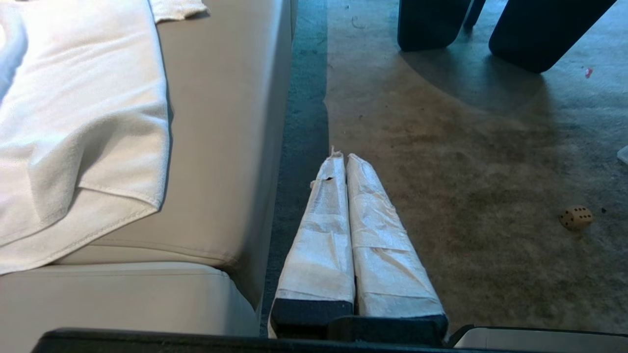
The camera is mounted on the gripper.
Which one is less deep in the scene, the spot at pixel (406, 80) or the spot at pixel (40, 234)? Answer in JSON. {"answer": "spot at pixel (40, 234)"}
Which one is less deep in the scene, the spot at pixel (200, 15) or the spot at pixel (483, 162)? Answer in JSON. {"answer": "spot at pixel (200, 15)"}
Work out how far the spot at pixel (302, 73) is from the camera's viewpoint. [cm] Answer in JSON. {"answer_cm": 121.5}
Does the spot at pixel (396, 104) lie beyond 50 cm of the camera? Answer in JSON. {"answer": true}
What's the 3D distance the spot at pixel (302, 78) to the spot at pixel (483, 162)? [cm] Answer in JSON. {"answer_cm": 69.1}
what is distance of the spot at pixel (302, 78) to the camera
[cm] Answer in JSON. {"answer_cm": 119.9}
